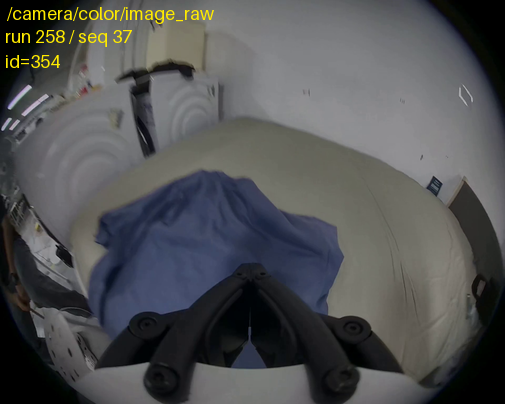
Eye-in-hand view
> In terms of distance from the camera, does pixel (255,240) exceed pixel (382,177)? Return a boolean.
false
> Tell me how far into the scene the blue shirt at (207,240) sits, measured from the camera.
9.8 in or so.
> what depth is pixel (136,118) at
Roughly 18.8 in from the viewpoint.
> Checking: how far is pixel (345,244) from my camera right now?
The camera is 10.2 in from pixel (345,244).
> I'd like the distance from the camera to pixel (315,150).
23.9 in, roughly.
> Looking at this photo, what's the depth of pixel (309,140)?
Its depth is about 27.4 in.
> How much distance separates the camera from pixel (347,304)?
6.8 in from the camera.
